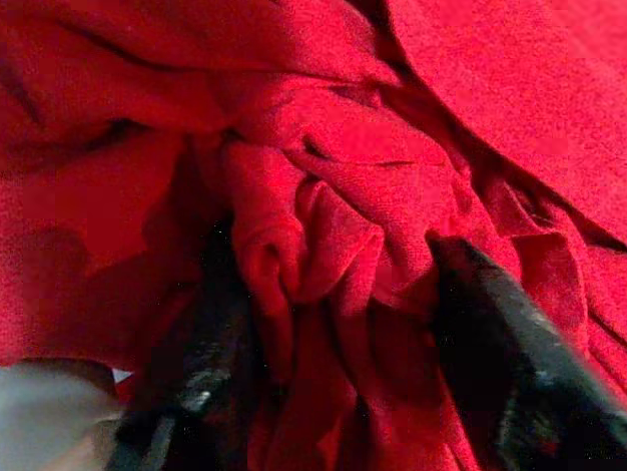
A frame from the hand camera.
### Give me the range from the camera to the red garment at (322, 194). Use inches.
3.0 inches.

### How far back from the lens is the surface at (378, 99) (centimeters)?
8.5 centimeters.

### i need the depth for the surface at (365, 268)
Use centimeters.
7.5 centimeters.

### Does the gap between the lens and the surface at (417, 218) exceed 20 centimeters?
Nope.

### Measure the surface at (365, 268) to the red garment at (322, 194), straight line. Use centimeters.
1.6 centimeters.

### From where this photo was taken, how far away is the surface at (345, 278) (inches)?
2.9 inches.

